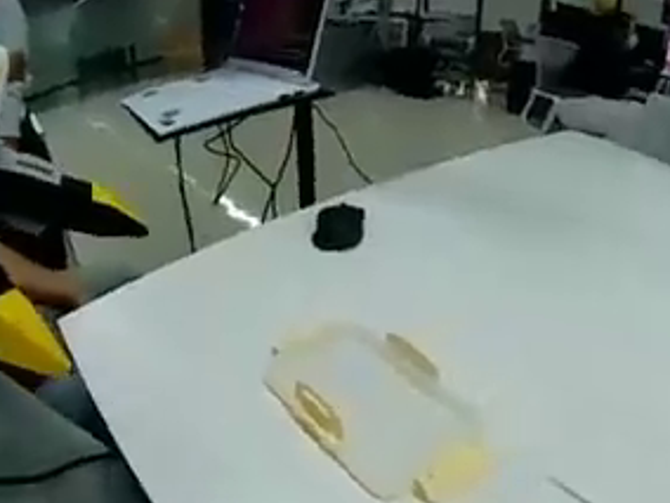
> What's the range from the camera to the spot at pixel (437, 119)? Reply in plain English.
Approximately 3927 millimeters.
> Where in the image can you see the container?
(373, 407)
